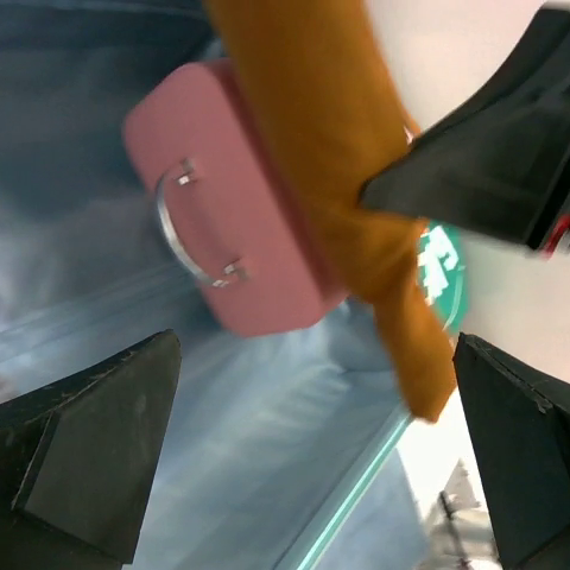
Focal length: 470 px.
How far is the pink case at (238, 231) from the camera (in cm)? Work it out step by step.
Physical size ≈ 19.1 cm
Opposite edges: (162, 82), (288, 329)
Size in the image = √((288 - 162)² + (329 - 82)²) = 277 px
Distance from the camera = focal length · physical size / size in the image = 470 · 19.1 / 277 = 32.4 cm
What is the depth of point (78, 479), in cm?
9.0
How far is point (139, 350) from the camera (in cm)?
12.2
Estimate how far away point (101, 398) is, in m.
0.098
